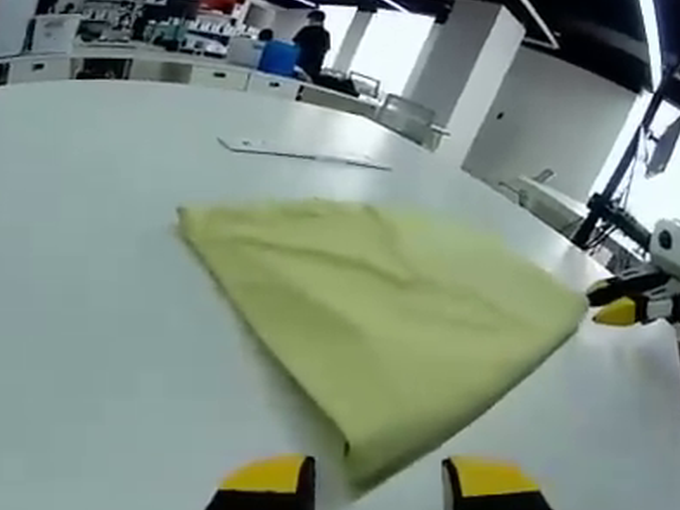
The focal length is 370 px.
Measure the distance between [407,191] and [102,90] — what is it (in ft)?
2.115

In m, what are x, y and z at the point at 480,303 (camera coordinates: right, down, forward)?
(0.111, 0.037, 0.272)

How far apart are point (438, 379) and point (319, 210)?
186mm

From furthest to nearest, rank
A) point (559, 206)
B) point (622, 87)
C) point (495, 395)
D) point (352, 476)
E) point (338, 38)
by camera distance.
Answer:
1. point (338, 38)
2. point (622, 87)
3. point (559, 206)
4. point (495, 395)
5. point (352, 476)

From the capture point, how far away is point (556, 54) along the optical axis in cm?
389.9

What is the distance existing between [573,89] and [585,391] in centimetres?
525.3

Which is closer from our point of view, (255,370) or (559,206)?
(255,370)

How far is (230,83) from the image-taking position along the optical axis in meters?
2.068

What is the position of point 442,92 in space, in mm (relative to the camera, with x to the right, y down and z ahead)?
(1160, -1985, 3948)

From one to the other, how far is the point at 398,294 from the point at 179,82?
2450 millimetres

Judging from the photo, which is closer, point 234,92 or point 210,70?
point 234,92

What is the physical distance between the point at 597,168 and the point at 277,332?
16.463 feet

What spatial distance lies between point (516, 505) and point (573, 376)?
0.722ft

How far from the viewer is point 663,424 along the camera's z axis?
8.30 inches

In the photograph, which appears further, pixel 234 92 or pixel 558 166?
pixel 558 166

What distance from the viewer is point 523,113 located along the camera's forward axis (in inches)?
171.71

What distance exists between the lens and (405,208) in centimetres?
44.2

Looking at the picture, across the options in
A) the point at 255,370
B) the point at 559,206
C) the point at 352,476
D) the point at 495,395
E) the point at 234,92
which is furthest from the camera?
the point at 559,206

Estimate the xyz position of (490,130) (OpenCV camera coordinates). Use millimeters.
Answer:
(2095, -1854, 4714)

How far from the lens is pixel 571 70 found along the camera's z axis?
3.801m

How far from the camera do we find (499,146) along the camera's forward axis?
15.231ft

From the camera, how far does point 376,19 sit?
216.01 inches

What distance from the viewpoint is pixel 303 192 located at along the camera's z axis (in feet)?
1.205
